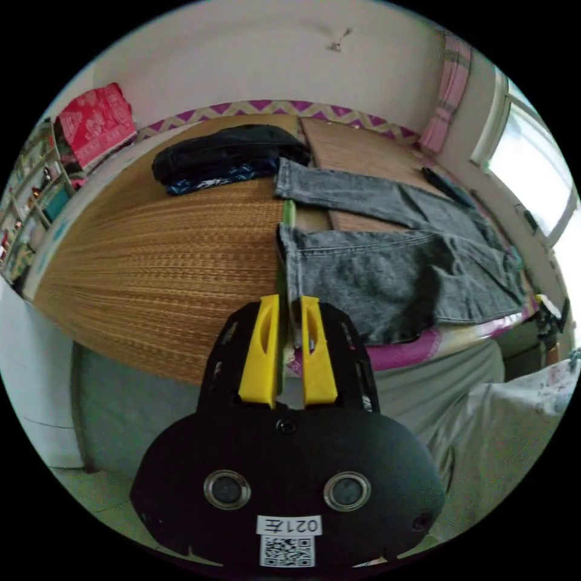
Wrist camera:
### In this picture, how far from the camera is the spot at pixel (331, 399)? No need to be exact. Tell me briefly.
6 cm, roughly.

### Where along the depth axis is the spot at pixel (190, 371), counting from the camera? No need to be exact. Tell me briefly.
Approximately 17 cm.

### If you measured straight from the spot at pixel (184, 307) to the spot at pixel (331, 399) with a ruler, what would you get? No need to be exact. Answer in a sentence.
I get 22 cm.

